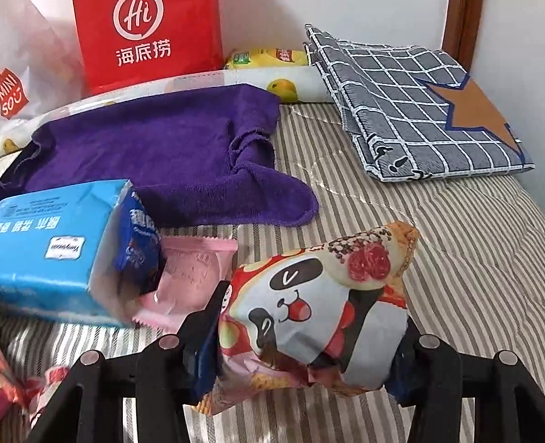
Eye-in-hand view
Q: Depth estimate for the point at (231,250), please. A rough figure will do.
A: 7 in.
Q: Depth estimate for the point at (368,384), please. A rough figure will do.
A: 3 in.
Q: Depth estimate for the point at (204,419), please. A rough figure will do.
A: 5 in.
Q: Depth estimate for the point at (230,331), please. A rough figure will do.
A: 3 in.
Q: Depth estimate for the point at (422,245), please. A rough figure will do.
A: 8 in.
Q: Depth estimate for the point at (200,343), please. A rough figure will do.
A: 3 in.
